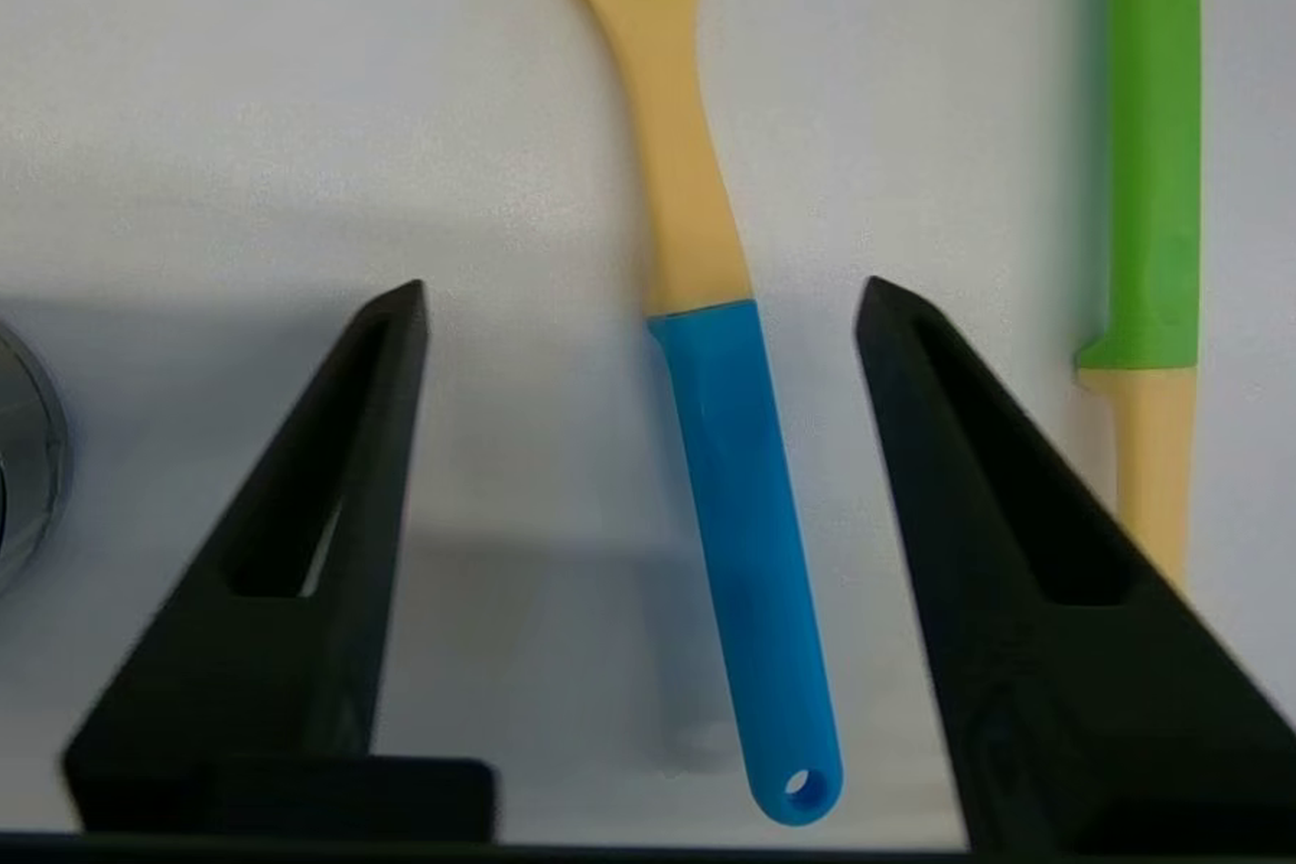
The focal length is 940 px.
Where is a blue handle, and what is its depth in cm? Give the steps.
Location: (713, 346)
Opposite edges: (708, 575), (802, 555)
Apparent size = √((802 - 708)² + (575 - 555)²) = 96 px
Physical size ≈ 1.3 cm
Depth = focal length · physical size / apparent size = 940 · 1.3 / 96 = 12.7 cm
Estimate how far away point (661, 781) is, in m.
0.132
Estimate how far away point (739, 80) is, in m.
0.130
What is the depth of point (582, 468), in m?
0.129
